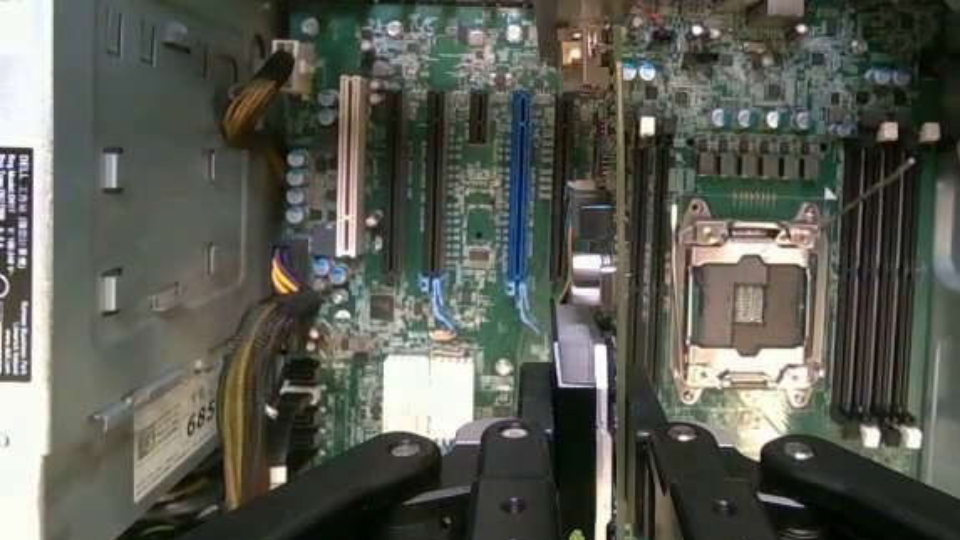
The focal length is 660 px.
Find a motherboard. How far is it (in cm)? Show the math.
Pixel: (448, 156)
Edge pixels: (288, 206), (929, 223)
Span in the image = √((929 − 288)² + (223 − 206)²) = 641 px
Actual span ≈ 31.5 cm
Depth = focal length × actual span ÷ span in the image = 660 × 31.5 ÷ 641 = 32.4 cm
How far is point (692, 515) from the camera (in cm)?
8.3
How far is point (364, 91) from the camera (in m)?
0.313
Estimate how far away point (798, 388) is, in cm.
32.7
